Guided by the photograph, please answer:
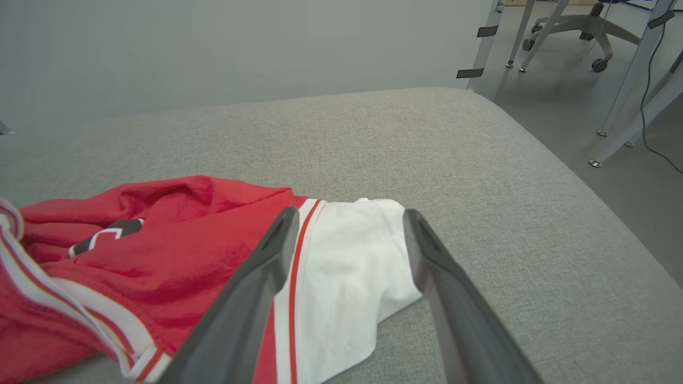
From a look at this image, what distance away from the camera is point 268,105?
397 mm

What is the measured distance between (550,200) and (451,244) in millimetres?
127

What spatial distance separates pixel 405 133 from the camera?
1.064ft

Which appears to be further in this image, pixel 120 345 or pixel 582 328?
pixel 582 328

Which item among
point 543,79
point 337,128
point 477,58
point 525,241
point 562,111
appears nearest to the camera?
point 525,241

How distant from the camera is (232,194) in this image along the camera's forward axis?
0.210 metres

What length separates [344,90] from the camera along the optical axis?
2.066ft

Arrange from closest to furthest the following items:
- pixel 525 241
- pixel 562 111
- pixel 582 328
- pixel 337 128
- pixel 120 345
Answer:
1. pixel 120 345
2. pixel 582 328
3. pixel 525 241
4. pixel 337 128
5. pixel 562 111

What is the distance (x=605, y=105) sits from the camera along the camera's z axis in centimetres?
108.5

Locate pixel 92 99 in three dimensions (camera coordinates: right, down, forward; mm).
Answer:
(-576, -213, 580)

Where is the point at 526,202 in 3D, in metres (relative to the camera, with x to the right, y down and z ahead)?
(0.180, 0.011, 0.250)

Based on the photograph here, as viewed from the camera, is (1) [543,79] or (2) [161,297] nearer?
(2) [161,297]

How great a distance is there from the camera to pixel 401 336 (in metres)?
0.171

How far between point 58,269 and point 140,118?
30.4cm

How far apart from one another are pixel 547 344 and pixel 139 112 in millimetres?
825

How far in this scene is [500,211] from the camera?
24.1 centimetres

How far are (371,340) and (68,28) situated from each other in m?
0.757

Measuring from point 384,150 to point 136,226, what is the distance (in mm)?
238

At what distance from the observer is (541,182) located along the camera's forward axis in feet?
0.894

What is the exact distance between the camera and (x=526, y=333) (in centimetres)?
17.2

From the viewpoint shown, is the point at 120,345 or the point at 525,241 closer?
the point at 120,345

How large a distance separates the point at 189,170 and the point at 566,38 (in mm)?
2410

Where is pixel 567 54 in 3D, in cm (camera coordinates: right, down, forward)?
(134.7, -81.5, 149.3)
